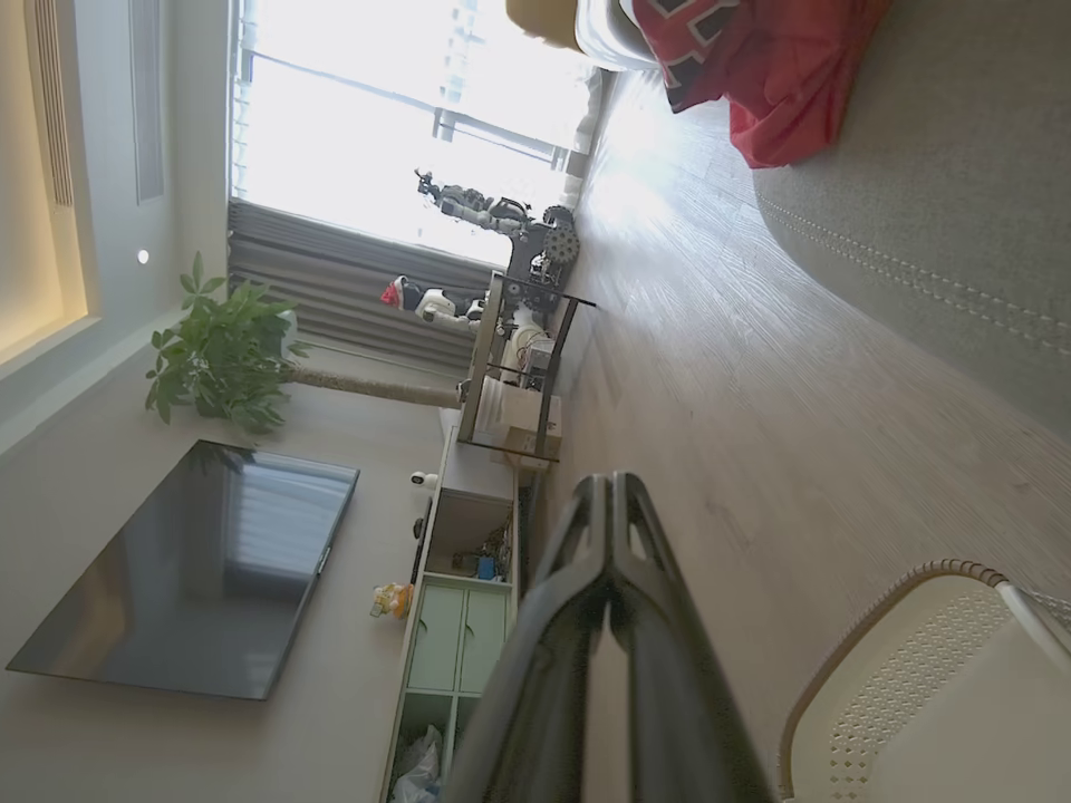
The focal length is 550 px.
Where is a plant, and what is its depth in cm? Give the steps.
Location: (222, 357)
Edge pixels: (200, 415), (262, 285)
Size in pixels = √((262 − 200)² + (415 − 285)²) = 144 px
Physical size ≈ 89.2 cm
Depth = focal length × physical size / size in pixels = 550 × 89.2 / 144 = 340.7 cm
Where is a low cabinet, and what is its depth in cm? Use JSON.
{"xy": [462, 625], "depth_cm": 185.4}
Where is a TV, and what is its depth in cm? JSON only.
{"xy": [195, 569], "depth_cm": 215.1}
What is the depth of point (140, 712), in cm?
167.6
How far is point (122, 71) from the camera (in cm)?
286.2
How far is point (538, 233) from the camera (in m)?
3.276
